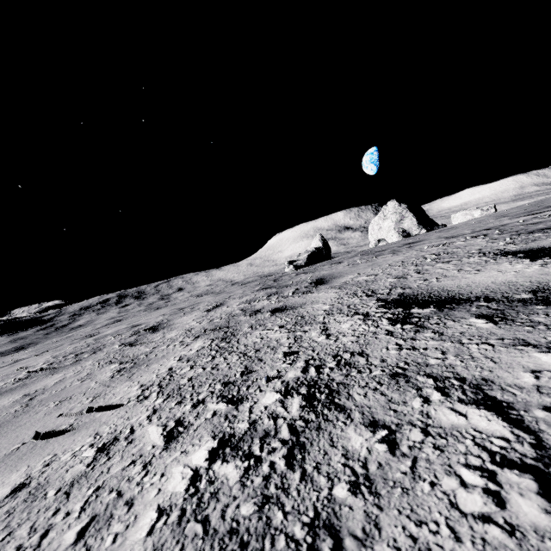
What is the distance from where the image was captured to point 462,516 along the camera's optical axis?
0.45 meters

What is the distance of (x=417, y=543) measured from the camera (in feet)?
1.41

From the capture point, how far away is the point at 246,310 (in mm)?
3334

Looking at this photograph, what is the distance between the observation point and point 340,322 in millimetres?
1693

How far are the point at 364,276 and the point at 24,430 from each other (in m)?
2.99

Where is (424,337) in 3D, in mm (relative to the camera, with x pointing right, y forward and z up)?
(613, 1130, -256)

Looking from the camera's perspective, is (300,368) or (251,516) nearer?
(251,516)

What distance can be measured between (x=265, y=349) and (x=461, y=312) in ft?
3.33

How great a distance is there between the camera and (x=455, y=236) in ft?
16.2

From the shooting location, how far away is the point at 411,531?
450 mm

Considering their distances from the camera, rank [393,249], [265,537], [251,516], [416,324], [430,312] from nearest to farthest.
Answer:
1. [265,537]
2. [251,516]
3. [416,324]
4. [430,312]
5. [393,249]

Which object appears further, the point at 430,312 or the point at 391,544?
the point at 430,312

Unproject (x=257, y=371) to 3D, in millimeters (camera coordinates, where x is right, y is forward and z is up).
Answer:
(-85, 1321, -460)

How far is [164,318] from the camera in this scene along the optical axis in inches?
219

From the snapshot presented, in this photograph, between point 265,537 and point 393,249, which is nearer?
point 265,537

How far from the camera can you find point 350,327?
1.54 meters

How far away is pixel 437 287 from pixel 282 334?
3.48 ft

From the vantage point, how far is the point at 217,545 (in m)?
0.53

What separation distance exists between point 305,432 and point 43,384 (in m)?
2.92

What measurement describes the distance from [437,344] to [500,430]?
0.48 meters

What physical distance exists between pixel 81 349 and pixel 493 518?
16.7ft

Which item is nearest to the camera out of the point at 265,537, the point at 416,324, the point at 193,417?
the point at 265,537

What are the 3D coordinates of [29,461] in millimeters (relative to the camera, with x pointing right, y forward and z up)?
(-995, 1115, -755)
